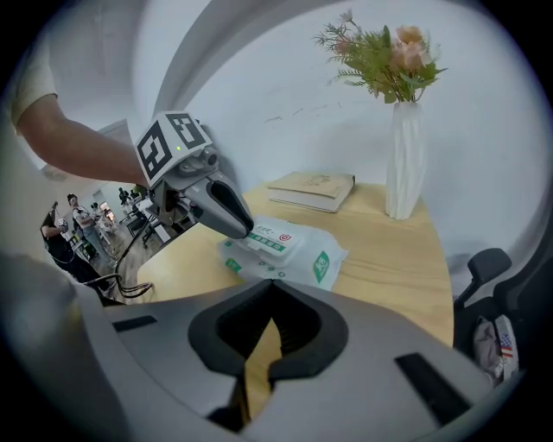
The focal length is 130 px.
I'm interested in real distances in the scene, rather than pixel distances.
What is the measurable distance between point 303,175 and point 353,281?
1.134ft

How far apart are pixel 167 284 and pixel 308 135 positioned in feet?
1.863

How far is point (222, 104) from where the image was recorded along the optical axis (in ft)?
1.617

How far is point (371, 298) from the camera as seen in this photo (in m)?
0.124

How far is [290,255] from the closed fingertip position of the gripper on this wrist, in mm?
63

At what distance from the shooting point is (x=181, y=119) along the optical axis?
0.117 meters

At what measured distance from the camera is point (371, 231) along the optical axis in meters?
0.210

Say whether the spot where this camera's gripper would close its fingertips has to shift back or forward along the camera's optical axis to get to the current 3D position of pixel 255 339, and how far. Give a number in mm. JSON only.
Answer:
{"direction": "back", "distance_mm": 31}

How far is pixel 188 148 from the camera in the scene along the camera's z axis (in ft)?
0.400

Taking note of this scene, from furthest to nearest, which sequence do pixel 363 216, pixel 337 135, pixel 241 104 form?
pixel 241 104 > pixel 337 135 > pixel 363 216

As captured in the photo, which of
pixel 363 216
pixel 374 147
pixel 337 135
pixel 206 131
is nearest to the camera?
pixel 363 216

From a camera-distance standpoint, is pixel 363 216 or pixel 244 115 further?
pixel 244 115

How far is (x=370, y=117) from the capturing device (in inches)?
10.17

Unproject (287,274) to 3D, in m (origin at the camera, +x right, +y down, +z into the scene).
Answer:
(0.012, 0.063, 0.142)

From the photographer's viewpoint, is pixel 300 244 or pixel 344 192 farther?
pixel 344 192

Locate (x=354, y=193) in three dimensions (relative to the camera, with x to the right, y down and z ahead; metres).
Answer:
(0.219, -0.070, 0.332)

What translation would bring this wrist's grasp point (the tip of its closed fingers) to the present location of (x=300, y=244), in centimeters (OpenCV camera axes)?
(4.0, -1.7, 7.0)

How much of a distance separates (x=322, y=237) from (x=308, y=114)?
405 mm

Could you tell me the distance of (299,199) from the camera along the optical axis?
336mm

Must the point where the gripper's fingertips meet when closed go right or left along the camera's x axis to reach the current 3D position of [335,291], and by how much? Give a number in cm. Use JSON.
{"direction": "right", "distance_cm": 8.3}

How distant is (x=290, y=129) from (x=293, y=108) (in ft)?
0.238

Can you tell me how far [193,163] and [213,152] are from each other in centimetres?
3.5

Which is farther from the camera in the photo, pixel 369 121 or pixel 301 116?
pixel 301 116

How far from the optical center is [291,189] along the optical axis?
334mm

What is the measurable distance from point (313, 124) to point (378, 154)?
22.1 cm

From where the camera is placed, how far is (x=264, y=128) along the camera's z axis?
0.463 m

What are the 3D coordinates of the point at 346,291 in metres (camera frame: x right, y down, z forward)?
(0.089, 0.093, 0.142)
